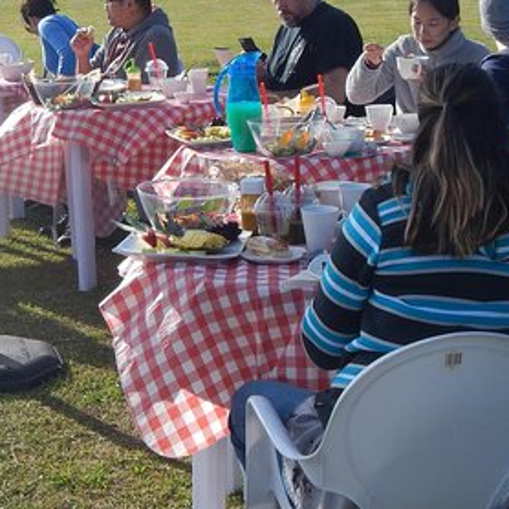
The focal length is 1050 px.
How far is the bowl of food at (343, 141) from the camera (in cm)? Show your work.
Edges: (321, 142), (365, 142)
Actual span: about 16.8 cm
Apparent span = 365 - 321 = 44 px
Depth = focal length * actual span / apparent span = 1050 * 16.8 / 44 = 400.9 cm
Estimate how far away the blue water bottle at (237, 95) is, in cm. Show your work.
Edges: (240, 52), (242, 153)
Actual span: about 39.3 cm
Apparent span = sqrt((242 - 240)^2 + (153 - 52)^2) = 101 px
Depth = focal length * actual span / apparent span = 1050 * 39.3 / 101 = 408.6 cm
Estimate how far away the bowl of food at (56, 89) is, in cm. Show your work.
Edges: (30, 88), (75, 90)
Actual span: about 23.4 cm
Apparent span = sqrt((75 - 30)^2 + (90 - 88)^2) = 45 px
Depth = focal length * actual span / apparent span = 1050 * 23.4 / 45 = 546.0 cm
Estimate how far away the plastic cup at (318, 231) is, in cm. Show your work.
Edges: (317, 203), (317, 252)
Actual span: about 13.2 cm
Apparent span = 252 - 203 = 49 px
Depth = focal length * actual span / apparent span = 1050 * 13.2 / 49 = 282.9 cm
